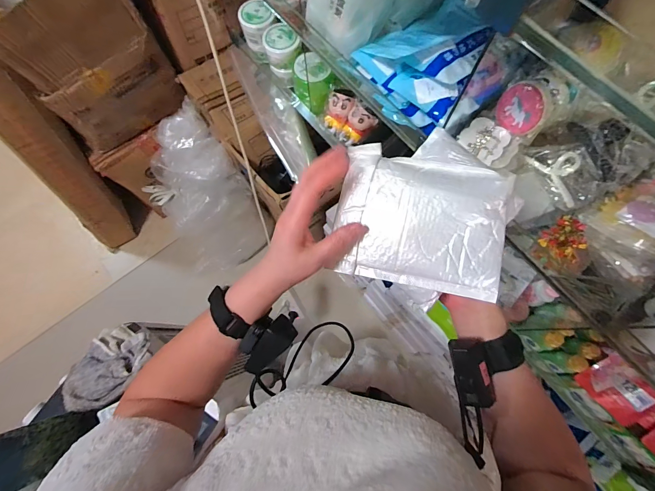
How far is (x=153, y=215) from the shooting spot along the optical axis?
1.506 m

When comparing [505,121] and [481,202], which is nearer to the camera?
[481,202]

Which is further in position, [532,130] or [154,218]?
[154,218]

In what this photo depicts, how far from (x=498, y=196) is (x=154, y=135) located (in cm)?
117.1

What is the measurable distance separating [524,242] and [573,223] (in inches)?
2.55

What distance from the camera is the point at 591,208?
467mm

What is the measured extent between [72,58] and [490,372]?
1.122 metres

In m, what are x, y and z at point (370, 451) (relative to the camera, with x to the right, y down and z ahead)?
(0.032, 0.152, 0.233)

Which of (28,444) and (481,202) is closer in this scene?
(481,202)

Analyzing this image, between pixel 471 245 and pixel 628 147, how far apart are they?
0.898 feet

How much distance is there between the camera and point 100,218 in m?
1.340

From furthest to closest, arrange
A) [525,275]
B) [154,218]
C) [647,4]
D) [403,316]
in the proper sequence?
[154,218] > [403,316] > [525,275] > [647,4]

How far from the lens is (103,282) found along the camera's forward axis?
1.446 metres

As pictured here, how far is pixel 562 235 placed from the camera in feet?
1.387

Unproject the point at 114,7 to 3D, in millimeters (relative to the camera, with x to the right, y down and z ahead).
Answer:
(-536, -601, 796)

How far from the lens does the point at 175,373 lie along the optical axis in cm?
33.4

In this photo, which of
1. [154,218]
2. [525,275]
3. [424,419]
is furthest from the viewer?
[154,218]

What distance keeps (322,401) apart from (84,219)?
4.775 feet

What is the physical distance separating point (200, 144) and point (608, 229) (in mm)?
1100

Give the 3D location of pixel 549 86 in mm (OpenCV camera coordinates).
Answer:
(313, -226, 447)

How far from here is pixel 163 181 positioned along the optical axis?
3.980ft

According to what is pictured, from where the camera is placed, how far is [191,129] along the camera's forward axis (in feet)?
3.464

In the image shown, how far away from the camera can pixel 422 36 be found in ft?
1.602
